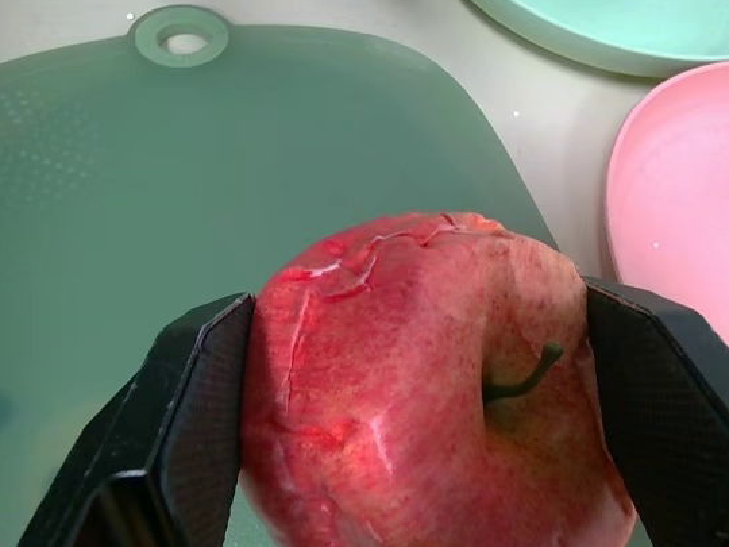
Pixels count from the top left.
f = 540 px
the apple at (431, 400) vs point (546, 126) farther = point (546, 126)
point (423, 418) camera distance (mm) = 70
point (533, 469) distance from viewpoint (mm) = 80
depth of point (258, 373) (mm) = 82
